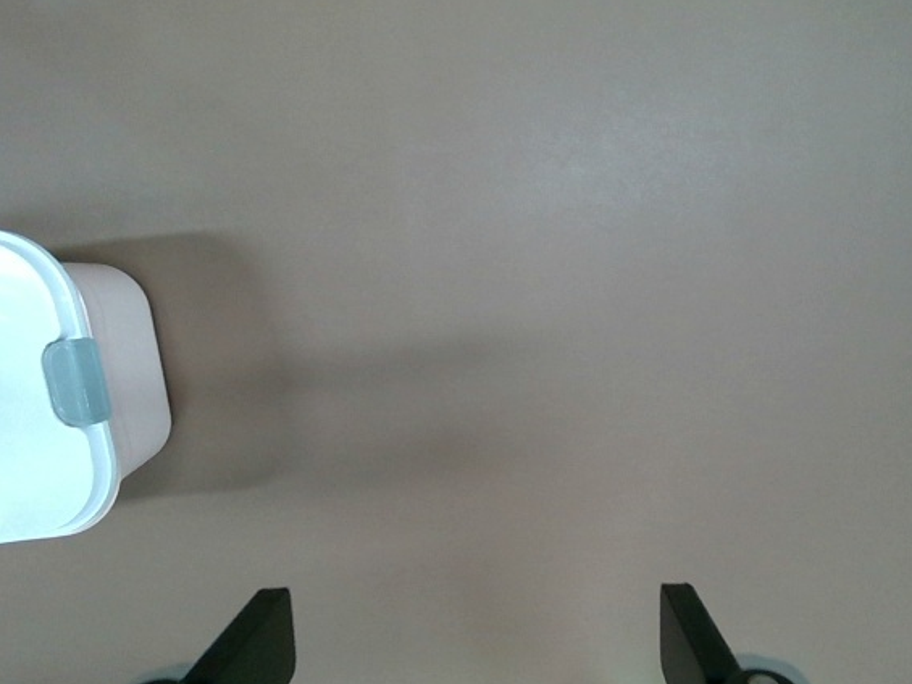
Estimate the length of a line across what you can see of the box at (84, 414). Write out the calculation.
Real span ≈ 21.6 cm
Edges: (84, 265), (84, 528)
Apparent span = 528 - 265 = 263 px
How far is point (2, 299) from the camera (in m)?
0.448
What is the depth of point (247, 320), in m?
0.605
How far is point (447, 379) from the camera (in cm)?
61.5
